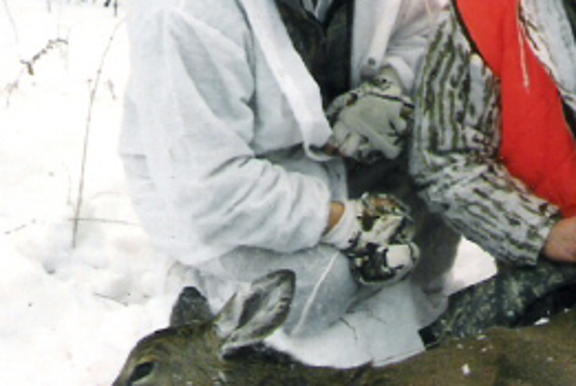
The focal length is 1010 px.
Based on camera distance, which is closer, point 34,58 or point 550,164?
point 550,164

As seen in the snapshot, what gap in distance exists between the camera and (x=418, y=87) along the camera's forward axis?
3.51 metres

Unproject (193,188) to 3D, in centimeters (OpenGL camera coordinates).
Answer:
(-31, 2, -342)

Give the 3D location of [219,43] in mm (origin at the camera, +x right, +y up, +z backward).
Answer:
(-220, 493, -3370)

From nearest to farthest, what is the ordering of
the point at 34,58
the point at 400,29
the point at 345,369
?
the point at 345,369, the point at 400,29, the point at 34,58

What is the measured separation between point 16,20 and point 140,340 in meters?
3.36

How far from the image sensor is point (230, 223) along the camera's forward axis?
3475 mm

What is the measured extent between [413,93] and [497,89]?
40 centimetres

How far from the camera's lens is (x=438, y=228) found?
4.01 metres

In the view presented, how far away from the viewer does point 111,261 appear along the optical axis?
4.00 metres

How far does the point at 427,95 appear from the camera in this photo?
3462mm

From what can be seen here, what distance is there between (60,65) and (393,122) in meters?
2.51

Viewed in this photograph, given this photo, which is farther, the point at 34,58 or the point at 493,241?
the point at 34,58

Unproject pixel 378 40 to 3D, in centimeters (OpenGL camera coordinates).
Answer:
(33, 56, -371)

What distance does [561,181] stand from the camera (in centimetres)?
344

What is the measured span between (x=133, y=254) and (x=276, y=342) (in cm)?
77

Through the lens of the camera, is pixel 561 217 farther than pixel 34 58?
No

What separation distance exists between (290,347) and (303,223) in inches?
17.9

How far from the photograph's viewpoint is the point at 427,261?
4039 mm

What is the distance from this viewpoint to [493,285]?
3.43 metres

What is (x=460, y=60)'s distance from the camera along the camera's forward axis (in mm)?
3384

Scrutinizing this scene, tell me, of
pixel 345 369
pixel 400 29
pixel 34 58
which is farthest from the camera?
pixel 34 58

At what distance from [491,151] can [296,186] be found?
0.69 metres
